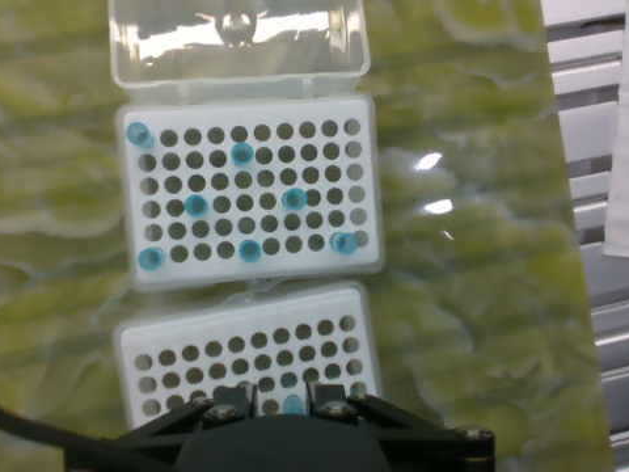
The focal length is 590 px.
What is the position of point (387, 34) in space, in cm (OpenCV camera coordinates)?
(4.0, -11.1, 32.9)

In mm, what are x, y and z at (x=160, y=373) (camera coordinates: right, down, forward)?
(-70, 62, 266)

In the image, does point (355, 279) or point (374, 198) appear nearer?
point (374, 198)

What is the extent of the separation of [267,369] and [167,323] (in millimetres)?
51

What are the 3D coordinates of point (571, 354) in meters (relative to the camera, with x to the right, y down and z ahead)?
(0.150, 0.069, 0.354)

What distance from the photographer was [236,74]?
31.8cm

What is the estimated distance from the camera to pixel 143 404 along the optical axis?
267mm

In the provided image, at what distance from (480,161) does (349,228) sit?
0.109 m

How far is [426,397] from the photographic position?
13.49 inches

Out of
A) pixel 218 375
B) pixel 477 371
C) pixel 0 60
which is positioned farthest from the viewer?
pixel 477 371

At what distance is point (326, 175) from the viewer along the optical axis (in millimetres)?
275

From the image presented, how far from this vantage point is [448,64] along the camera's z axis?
33.5 centimetres

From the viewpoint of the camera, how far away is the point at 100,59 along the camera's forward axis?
1.009ft

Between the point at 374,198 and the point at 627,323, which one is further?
the point at 627,323

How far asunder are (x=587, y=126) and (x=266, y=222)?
0.204 meters

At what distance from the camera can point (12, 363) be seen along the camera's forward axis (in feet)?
1.013

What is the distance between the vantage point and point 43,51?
0.994 ft

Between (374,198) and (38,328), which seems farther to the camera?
(38,328)

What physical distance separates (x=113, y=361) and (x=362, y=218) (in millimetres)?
156

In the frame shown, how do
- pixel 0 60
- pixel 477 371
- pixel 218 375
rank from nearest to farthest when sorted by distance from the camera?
pixel 218 375 → pixel 0 60 → pixel 477 371

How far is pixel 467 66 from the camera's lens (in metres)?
0.336

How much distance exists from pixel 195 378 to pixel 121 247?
0.288 ft

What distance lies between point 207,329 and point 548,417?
21.3 centimetres
